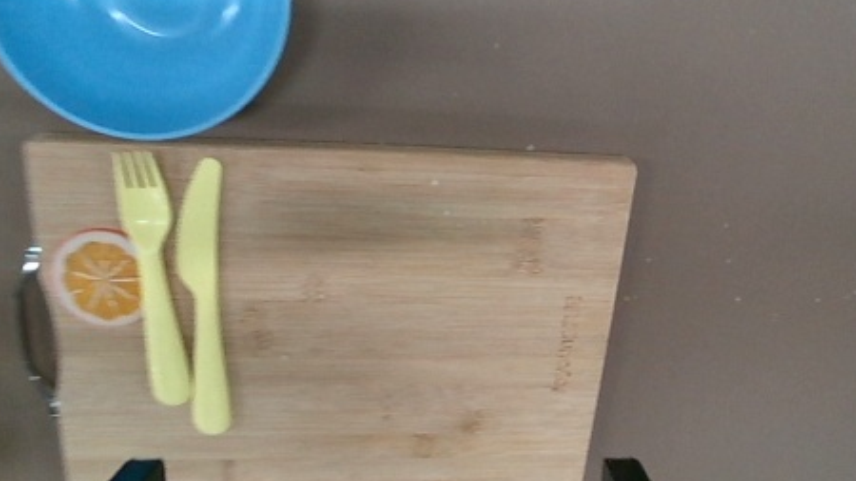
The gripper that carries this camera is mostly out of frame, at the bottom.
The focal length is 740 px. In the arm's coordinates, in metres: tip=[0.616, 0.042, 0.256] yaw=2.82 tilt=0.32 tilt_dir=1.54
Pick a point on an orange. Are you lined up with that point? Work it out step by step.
Orange: pixel (94, 263)
Where the gripper would land: (367, 127)
Error right in the picture ≈ -0.152 m
Error up in the picture ≈ -0.063 m
Picture right, in the arm's axes = (cos(yaw), sin(yaw)) = (cos(2.82), sin(2.82)) = (-0.949, 0.316)
Picture up, in the arm's axes = (-sin(yaw), cos(yaw)) = (-0.316, -0.949)
Move = error right × picture right + error up × picture up = -0.152 × (-0.949, 0.316) + (-0.063) × (-0.316, -0.949) = (0.164, 0.012) m
New position = tip + move = (0.616, 0.042) + (0.164, 0.012) = (0.780, 0.054) m
Distance to move = √(0.164² + 0.012²) = 0.164 m
Lined up (within 0.02 m)? 0.164 ≥ 0.02, so no
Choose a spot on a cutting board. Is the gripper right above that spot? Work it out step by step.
Cutting board: pixel (419, 293)
Where the gripper would land: (367, 127)
Error right in the picture ≈ 0.026 m
Error up in the picture ≈ -0.096 m
Picture right, in the arm's axes = (cos(yaw), sin(yaw)) = (cos(2.82), sin(2.82)) = (-0.949, 0.316)
Picture up, in the arm's axes = (-sin(yaw), cos(yaw)) = (-0.316, -0.949)
Move = error right × picture right + error up × picture up = 0.026 × (-0.949, 0.316) + (-0.096) × (-0.316, -0.949) = (0.006, 0.099) m
New position = tip + move = (0.616, 0.042) + (0.006, 0.099) = (0.622, 0.141) m
Distance to move = √(0.006² + 0.099²) = 0.099 m
Lined up (within 0.02 m)? 0.099 ≥ 0.02, so no
